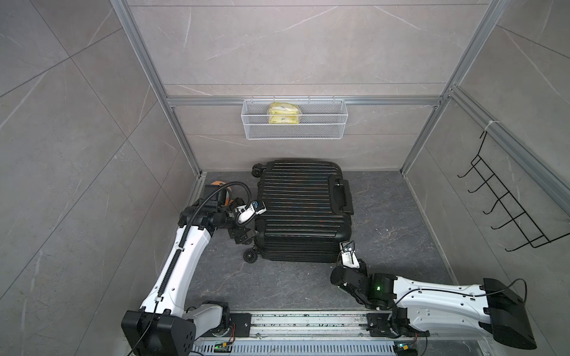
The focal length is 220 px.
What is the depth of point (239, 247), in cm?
94.7
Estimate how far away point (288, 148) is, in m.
1.164
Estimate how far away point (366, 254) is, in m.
0.919
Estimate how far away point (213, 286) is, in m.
0.841
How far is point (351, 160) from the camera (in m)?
1.199
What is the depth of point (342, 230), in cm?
74.7
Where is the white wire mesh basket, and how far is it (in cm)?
(273, 119), 88.1 cm
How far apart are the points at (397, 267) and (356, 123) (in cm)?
66.9
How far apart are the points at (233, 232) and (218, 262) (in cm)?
31.7
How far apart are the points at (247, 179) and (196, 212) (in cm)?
70.5
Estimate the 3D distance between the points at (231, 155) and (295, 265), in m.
0.686
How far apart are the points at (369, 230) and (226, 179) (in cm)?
78.6
